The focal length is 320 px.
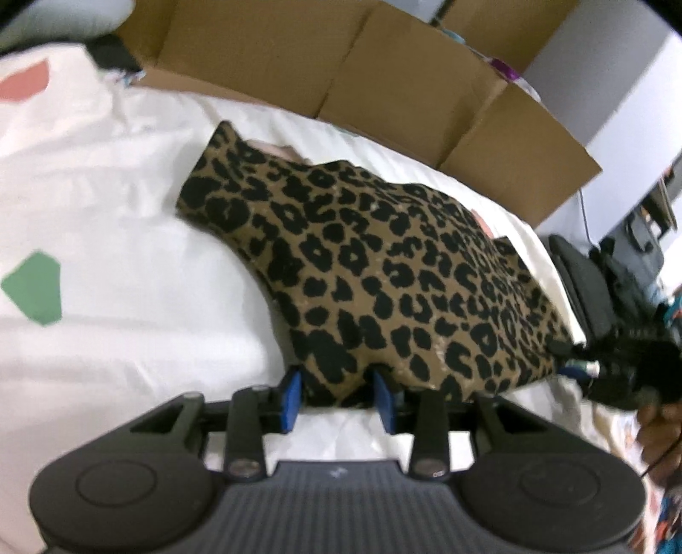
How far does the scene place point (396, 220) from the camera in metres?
0.213

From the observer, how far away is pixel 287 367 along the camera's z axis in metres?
0.149

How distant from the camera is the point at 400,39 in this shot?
29.8 cm

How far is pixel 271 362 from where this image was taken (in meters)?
0.146

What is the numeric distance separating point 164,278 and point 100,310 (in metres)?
0.039

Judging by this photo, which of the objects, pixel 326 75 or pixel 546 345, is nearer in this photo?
pixel 546 345

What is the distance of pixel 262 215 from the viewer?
17.9 centimetres

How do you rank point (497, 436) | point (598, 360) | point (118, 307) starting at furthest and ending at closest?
point (598, 360) > point (118, 307) > point (497, 436)

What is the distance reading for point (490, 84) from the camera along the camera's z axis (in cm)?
32.2

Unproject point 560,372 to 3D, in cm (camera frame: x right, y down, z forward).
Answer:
(21.0, 7.2, 24.0)

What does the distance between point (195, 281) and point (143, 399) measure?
6.8cm

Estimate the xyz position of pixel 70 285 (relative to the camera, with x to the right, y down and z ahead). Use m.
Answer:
(-0.135, -0.006, 0.113)

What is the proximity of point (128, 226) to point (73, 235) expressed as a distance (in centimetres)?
3.6

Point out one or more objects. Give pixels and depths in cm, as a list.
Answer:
- white bedsheet (128, 238): 14.6 cm
- leopard-print garment (384, 272): 18.9 cm
- brown cardboard box (384, 82): 34.7 cm

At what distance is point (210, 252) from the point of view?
6.60 inches

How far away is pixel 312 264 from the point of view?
0.170 metres

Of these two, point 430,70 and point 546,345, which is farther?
point 430,70

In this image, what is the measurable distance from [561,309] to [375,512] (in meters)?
0.401
